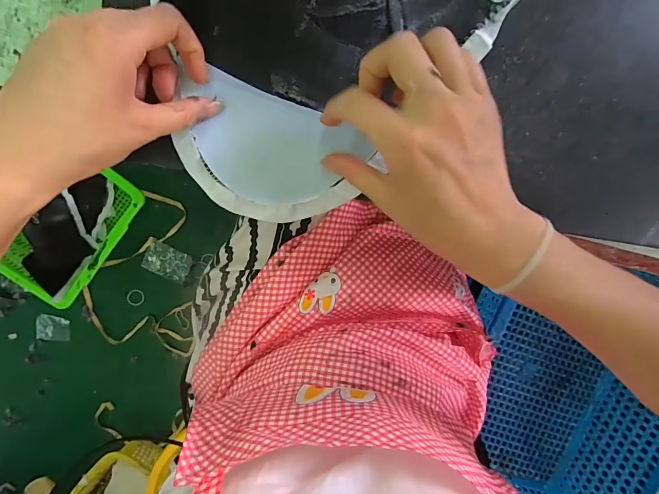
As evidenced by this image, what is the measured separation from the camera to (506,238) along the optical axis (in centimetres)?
20.7

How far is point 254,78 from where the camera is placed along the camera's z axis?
0.26m

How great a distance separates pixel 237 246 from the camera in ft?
1.30

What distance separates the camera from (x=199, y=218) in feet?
3.31

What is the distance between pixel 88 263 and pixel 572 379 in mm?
1055

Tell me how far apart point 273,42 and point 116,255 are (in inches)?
36.56

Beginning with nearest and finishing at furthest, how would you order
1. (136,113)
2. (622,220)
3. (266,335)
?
(136,113) → (622,220) → (266,335)

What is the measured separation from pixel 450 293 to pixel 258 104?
273 millimetres

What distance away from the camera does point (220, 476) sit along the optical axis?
0.688 feet

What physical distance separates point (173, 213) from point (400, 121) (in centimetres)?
92.3

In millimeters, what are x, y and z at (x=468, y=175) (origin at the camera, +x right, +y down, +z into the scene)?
(76, -39, 198)

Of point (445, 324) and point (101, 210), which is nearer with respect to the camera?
point (445, 324)

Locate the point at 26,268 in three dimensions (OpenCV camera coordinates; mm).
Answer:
(-764, 55, 920)

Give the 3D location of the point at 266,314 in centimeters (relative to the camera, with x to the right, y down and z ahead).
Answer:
(-6.6, 7.0, 37.9)

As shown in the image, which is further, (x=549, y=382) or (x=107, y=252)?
(x=107, y=252)

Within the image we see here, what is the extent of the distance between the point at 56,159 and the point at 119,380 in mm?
1089

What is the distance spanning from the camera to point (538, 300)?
231mm

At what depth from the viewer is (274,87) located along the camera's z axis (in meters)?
0.26

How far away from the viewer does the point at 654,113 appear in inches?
11.20

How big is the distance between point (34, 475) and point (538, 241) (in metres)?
1.52

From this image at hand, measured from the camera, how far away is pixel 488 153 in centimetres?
20.7

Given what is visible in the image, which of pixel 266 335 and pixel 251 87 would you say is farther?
pixel 266 335

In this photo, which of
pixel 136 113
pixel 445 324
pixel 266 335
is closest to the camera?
pixel 136 113
